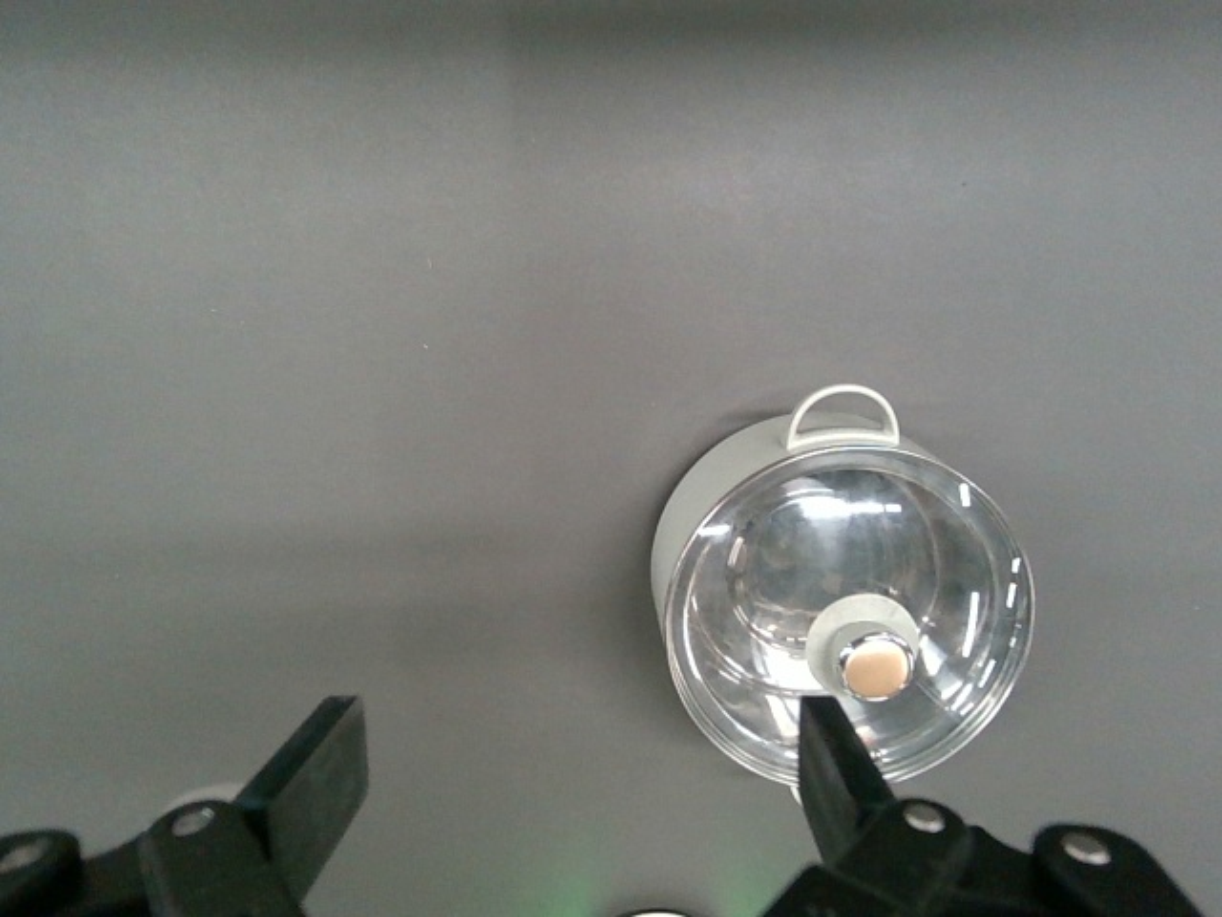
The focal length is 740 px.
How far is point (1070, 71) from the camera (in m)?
0.528
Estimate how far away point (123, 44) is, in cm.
52.0
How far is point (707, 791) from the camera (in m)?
0.656
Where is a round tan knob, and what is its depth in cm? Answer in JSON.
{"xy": [875, 663], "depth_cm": 42.2}
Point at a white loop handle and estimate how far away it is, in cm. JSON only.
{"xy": [837, 434], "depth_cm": 46.8}
